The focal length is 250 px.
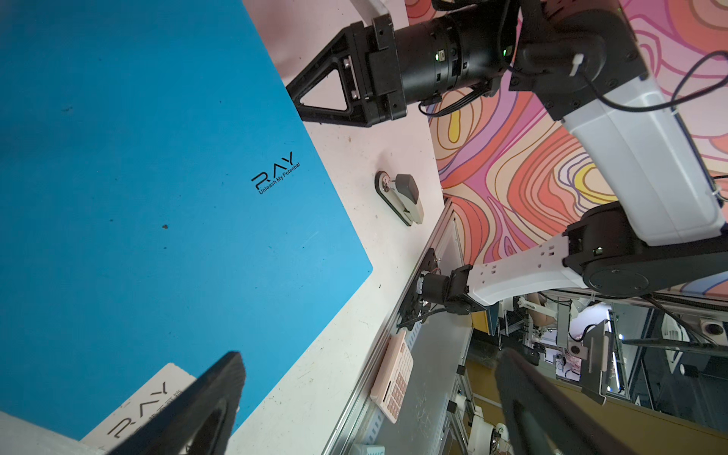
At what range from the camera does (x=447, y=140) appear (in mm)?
703

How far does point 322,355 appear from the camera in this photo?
1.179 feet

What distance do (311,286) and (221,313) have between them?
0.218ft

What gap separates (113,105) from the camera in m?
0.119

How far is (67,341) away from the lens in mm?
122

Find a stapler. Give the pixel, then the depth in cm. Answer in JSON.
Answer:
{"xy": [405, 197], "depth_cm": 46.8}

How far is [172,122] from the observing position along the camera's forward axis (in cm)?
13.9

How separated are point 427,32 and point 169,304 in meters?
0.259

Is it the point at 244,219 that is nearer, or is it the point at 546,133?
the point at 244,219

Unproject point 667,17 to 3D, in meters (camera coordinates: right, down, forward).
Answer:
(0.493, -0.316, 0.415)

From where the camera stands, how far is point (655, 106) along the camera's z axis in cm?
19.6

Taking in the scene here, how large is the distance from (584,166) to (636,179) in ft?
1.417

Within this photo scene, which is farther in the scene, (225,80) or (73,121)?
(225,80)

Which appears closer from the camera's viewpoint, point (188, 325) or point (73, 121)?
point (73, 121)

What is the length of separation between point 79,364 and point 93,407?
22 mm

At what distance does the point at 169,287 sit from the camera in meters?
0.150

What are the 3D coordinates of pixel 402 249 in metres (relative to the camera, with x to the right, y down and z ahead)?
(0.081, 0.050, 0.545)

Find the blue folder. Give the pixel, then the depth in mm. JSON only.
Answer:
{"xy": [157, 197], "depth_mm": 143}

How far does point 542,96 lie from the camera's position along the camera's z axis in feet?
0.699
